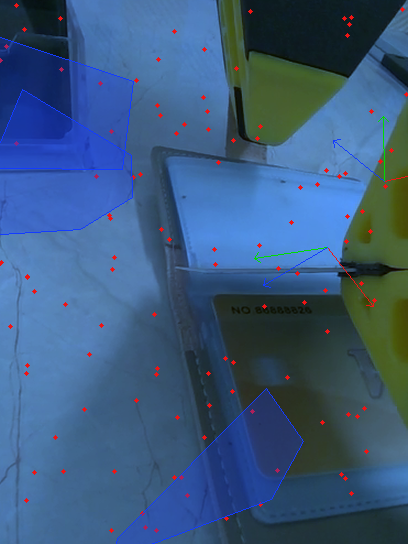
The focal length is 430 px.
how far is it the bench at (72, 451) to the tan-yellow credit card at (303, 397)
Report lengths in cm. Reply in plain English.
My estimate is 5.4 centimeters.
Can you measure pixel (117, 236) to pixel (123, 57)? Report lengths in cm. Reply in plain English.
That's roughly 20.1 centimeters.
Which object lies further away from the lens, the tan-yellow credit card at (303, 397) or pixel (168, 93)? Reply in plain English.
Pixel (168, 93) lies farther out.
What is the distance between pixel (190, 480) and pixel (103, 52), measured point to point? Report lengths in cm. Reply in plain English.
approx 29.2 centimeters
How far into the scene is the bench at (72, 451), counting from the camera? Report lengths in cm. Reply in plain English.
9.4 centimeters or so.
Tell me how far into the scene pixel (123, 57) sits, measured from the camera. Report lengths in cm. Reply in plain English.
I'd say 29.9 centimeters.
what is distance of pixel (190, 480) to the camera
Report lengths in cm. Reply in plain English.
Looks like 9.5 centimeters.
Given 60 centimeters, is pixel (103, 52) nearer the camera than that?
Yes
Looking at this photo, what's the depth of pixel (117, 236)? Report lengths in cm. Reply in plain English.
Approximately 15.2 centimeters.
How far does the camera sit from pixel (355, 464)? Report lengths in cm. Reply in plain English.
I'd estimate 9.4 centimeters.
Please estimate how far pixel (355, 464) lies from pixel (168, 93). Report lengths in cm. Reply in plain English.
Roughly 23.6 centimeters in a straight line.
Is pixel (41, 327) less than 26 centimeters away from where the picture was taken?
Yes
